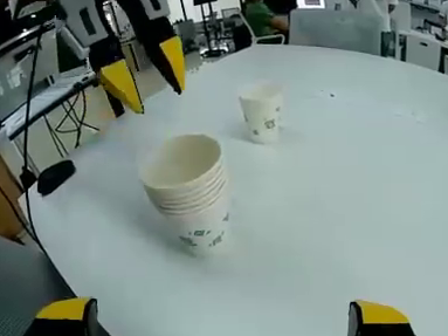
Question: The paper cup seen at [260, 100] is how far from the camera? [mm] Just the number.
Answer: 341

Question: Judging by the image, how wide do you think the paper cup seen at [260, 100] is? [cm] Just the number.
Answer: 5.6

